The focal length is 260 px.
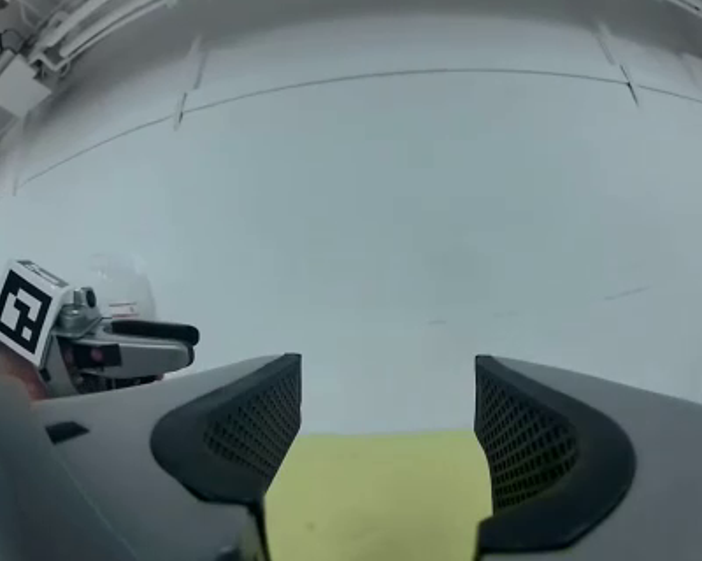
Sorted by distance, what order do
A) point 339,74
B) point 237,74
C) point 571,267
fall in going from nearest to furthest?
1. point 571,267
2. point 339,74
3. point 237,74

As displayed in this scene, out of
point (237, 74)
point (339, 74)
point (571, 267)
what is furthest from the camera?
point (237, 74)

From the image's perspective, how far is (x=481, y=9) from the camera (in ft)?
2.74

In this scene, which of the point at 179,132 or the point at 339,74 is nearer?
the point at 339,74

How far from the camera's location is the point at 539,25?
0.77m

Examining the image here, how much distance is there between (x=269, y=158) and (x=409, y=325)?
86.1cm

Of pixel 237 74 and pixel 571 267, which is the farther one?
pixel 237 74

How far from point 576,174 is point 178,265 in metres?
1.73

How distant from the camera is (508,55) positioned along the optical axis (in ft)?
2.68

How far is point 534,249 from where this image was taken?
825 mm

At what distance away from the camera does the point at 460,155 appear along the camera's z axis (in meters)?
0.87

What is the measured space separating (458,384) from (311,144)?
1072 millimetres

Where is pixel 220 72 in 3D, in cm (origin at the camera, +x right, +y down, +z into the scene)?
(-75.5, -106.4, 110.9)

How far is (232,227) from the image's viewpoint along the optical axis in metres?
1.05

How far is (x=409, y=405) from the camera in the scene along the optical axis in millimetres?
913

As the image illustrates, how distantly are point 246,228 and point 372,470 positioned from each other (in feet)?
3.00

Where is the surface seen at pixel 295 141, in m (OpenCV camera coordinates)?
(-0.245, -0.565, 1.000)

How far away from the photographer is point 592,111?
736mm

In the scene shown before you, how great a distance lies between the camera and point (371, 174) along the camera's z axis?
94.1cm

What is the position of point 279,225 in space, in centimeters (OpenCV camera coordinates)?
(-27.7, -20.6, 100.7)

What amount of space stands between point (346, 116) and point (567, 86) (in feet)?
3.48

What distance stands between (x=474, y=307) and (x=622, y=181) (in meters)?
0.88

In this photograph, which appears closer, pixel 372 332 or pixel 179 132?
pixel 372 332
